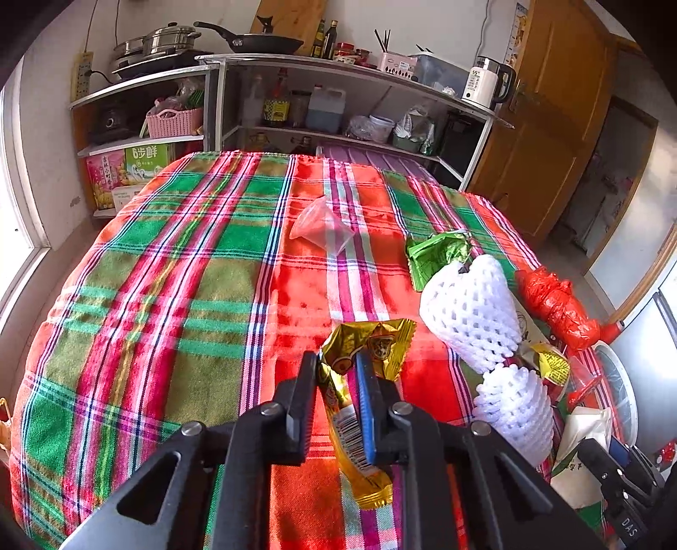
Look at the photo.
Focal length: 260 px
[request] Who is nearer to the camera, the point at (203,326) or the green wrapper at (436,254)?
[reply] the point at (203,326)
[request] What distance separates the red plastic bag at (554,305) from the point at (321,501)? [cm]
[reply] 25.9 centimetres
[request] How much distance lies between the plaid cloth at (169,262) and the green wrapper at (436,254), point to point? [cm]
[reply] 22.5 centimetres
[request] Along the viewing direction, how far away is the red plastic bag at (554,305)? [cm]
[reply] 18.9 centimetres
